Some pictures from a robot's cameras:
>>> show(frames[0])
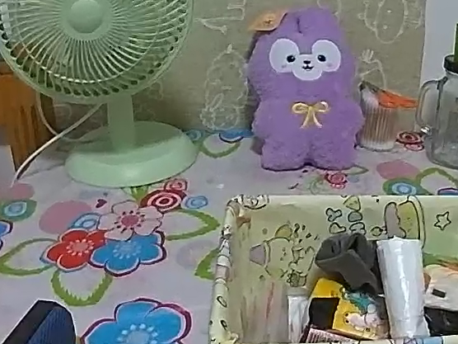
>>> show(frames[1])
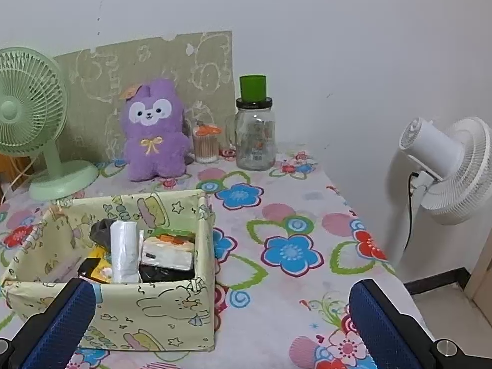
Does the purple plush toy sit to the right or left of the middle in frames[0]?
Right.
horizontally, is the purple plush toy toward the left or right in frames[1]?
Left.
